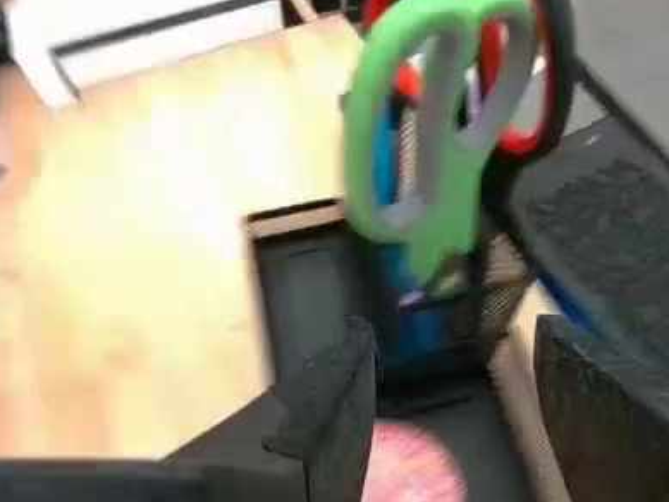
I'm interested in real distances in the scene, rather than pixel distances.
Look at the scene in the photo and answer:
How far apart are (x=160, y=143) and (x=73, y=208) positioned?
0.099 m

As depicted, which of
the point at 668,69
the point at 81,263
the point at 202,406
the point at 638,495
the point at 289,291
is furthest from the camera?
the point at 668,69

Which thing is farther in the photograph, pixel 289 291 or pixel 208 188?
pixel 208 188

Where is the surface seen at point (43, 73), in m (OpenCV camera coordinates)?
(-0.276, -0.172, 0.568)

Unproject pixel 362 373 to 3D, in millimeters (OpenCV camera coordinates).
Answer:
(4, 18, 83)

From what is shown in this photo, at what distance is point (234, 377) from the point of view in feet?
1.430

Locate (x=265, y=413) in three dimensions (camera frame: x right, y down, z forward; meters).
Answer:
(-0.008, 0.019, 0.069)

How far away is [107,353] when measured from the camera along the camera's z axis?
0.455 metres

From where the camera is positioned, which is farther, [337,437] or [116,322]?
[116,322]

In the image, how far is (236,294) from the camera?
473mm

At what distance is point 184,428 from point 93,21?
1.245ft

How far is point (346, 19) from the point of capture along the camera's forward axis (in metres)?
0.649

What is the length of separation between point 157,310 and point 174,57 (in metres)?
0.283

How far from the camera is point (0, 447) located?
423 millimetres

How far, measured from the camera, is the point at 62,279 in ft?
1.613

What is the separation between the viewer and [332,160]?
0.540 meters

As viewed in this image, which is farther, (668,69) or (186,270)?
(668,69)

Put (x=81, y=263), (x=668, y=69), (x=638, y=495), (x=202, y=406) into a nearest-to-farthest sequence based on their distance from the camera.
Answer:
(x=638, y=495) → (x=202, y=406) → (x=81, y=263) → (x=668, y=69)

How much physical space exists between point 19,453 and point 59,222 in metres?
0.197

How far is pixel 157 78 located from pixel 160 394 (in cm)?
34.6

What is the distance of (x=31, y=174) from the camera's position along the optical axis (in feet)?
1.819

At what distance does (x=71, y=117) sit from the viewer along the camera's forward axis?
591 mm
